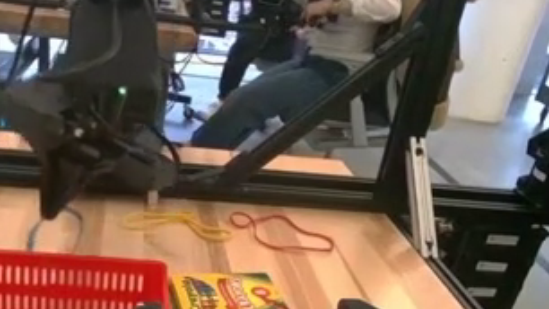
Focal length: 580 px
Q: How far does the point at (273, 106) lie from the point of view of this shot (cm)? Return JSON.
A: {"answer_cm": 230.7}
Q: Quick one: depth of the point at (262, 279) (cm)? Return JSON.
A: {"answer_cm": 55.1}
Q: So how far away from us is the point at (214, 196) in this picture (cm)? Return JSON.
A: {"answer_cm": 72.8}
Q: Which one is farther, camera-wise: the point at (483, 173) or the point at (187, 184)? Return JSON.
A: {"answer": "point at (483, 173)"}
Q: How much distance separates the camera from the point at (343, 24) (cm)? Return JSON.
A: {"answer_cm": 224.7}
Q: How far into the scene is the point at (277, 151), counting from the camera (cm)? Return JSON.
A: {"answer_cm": 72.2}
